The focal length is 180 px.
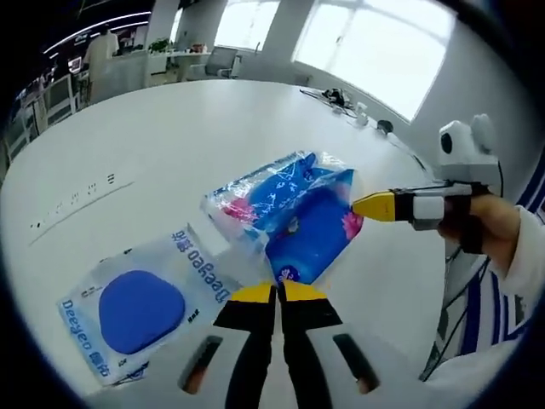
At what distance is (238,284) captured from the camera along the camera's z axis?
0.156m

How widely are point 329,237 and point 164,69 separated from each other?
226.05 inches

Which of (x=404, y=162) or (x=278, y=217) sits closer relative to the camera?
(x=278, y=217)

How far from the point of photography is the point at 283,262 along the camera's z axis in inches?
4.94

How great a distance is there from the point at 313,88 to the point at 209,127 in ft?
6.926

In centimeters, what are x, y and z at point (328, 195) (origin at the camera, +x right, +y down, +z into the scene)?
(4.9, -0.7, 17.2)

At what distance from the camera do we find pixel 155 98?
42.9cm

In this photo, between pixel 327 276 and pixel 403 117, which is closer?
pixel 327 276

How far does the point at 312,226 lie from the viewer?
0.149 metres

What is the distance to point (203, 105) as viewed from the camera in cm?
45.1

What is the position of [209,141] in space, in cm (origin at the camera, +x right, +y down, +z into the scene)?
(-13.9, -12.3, 33.2)

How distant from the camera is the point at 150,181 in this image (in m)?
0.224

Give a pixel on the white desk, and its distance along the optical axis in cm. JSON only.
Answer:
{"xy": [170, 145], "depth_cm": 29.3}

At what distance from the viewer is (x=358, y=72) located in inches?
59.12

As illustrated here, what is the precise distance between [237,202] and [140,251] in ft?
0.422

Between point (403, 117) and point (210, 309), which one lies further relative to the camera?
point (403, 117)

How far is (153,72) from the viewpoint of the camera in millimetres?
2906

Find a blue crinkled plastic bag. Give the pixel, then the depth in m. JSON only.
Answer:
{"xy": [294, 217], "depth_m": 0.139}

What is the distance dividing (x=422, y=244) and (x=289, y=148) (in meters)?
0.409
